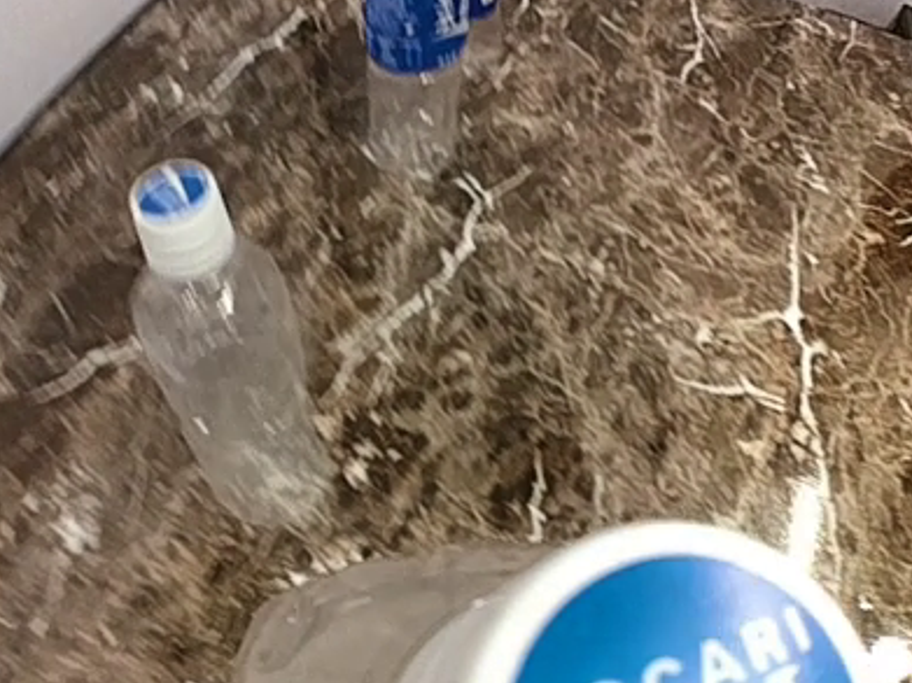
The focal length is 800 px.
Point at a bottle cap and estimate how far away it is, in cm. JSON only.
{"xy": [710, 651], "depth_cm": 5.1}
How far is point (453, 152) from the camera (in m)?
0.554
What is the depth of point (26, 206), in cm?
53.1
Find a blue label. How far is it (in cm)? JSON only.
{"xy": [416, 17], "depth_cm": 42.6}
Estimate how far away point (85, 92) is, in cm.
60.7
